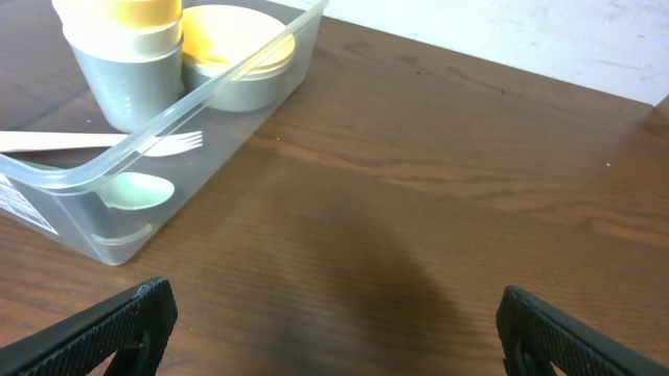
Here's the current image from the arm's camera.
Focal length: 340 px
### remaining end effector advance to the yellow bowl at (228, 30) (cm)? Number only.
32.2

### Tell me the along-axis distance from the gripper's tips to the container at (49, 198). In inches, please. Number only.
2.7

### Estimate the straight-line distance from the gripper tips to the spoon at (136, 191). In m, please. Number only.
0.151

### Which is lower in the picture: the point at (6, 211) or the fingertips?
the fingertips

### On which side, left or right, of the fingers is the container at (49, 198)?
left

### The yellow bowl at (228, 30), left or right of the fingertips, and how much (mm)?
left: 112

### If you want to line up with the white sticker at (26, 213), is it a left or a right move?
left

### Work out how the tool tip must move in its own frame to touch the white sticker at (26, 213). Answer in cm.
left: 17.6, then down: 2.3, then forward: 9.6

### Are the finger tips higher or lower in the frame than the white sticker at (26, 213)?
lower

